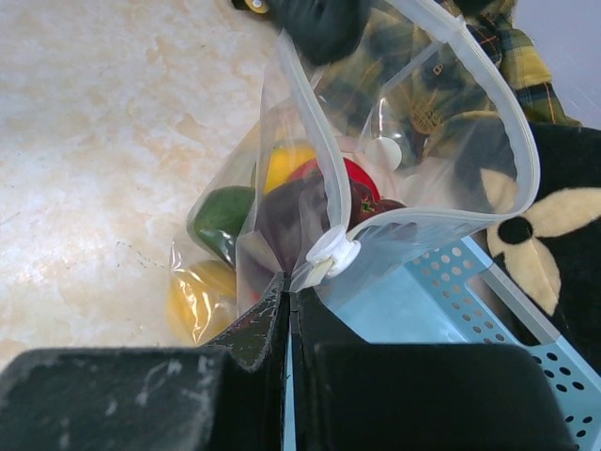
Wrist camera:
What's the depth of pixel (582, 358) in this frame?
about 302 mm
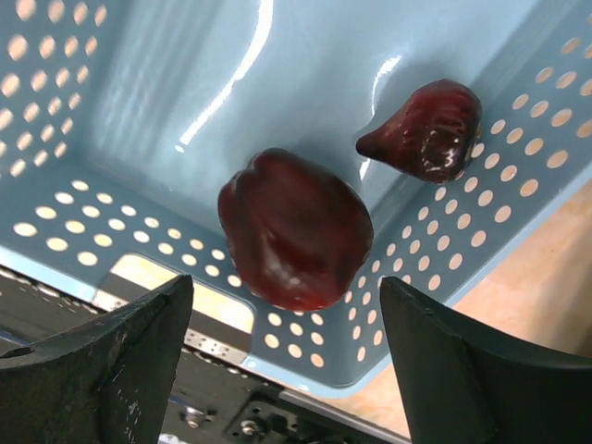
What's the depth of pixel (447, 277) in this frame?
about 172 mm
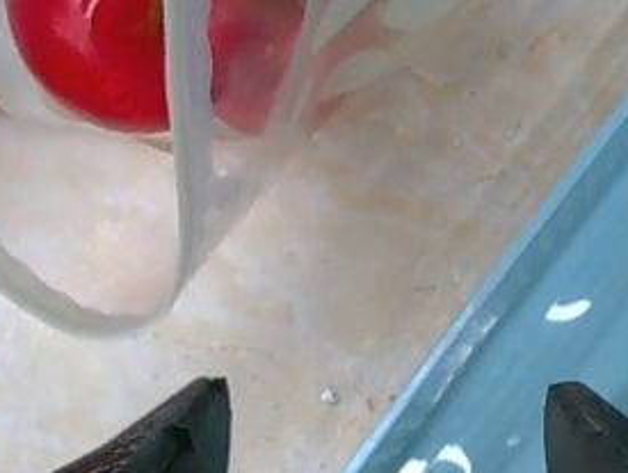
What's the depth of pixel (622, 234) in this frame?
about 381 mm
